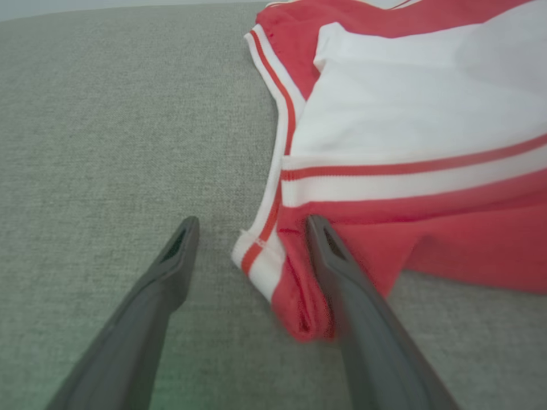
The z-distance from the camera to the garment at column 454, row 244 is 0.10 metres.
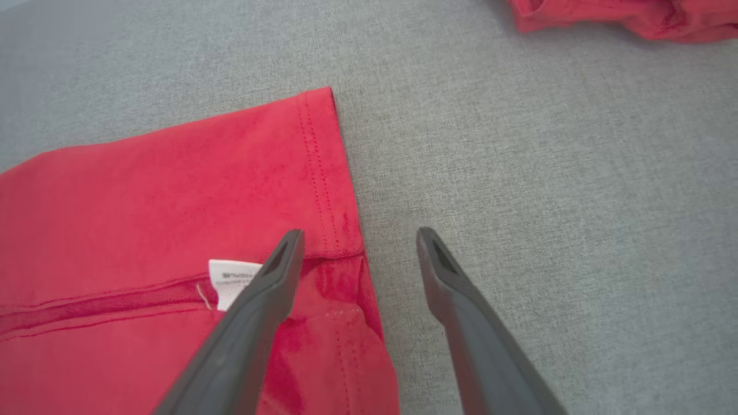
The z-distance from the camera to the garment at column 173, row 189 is 0.14 metres.
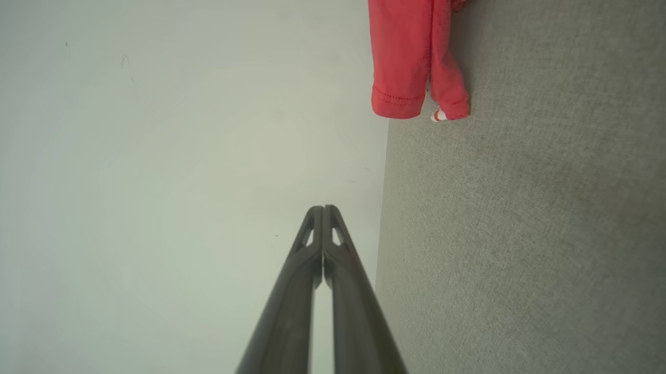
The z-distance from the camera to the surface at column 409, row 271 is 0.36 metres.
